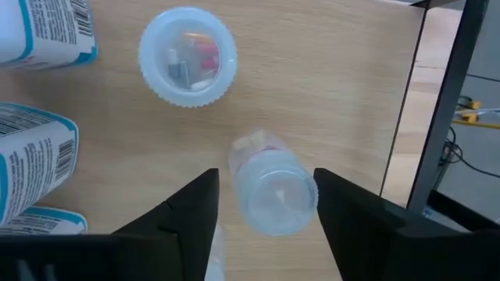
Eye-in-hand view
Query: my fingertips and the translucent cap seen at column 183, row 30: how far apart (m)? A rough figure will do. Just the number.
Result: 0.07
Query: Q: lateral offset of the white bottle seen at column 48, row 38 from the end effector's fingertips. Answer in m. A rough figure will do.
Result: left: 0.08
